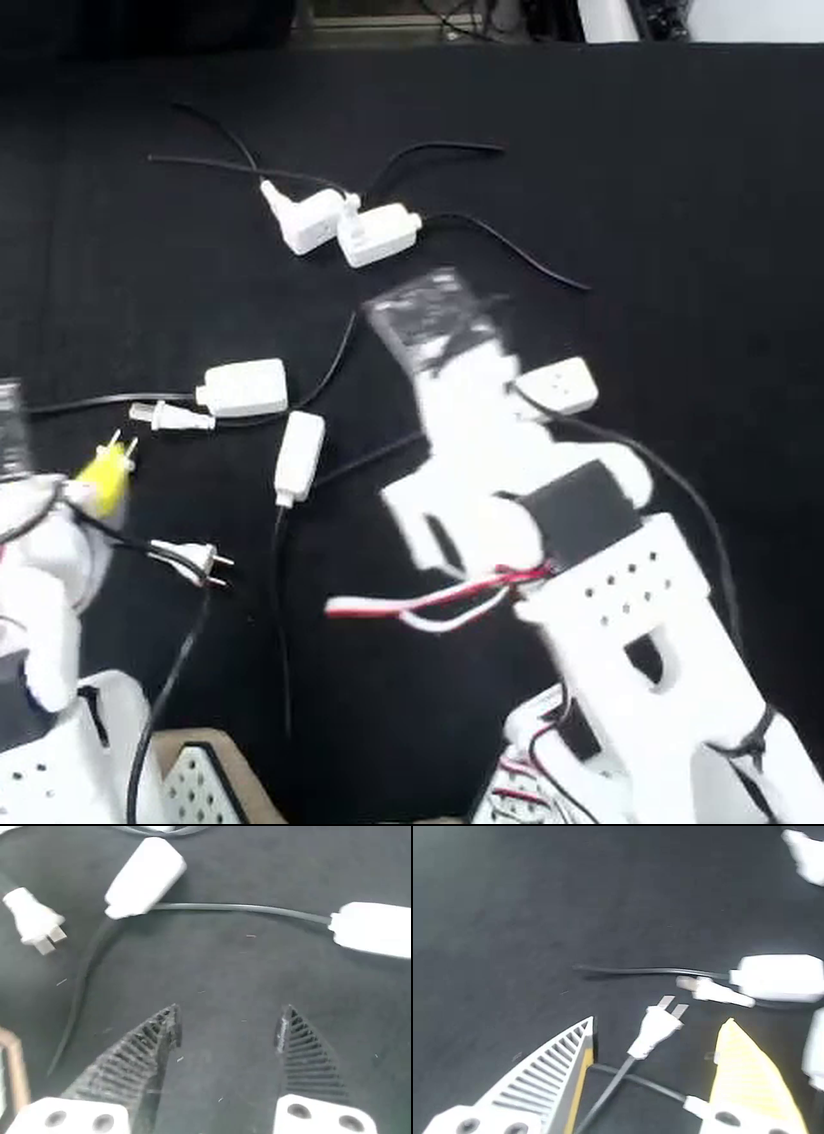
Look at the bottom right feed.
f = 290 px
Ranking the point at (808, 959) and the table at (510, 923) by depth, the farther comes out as the table at (510, 923).
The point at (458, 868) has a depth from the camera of thirty-three centimetres.
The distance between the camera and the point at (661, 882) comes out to twenty-eight centimetres.
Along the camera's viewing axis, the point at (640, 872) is twenty-nine centimetres out.
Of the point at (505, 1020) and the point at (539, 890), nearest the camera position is the point at (505, 1020).
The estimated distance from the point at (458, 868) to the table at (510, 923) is eleven centimetres.
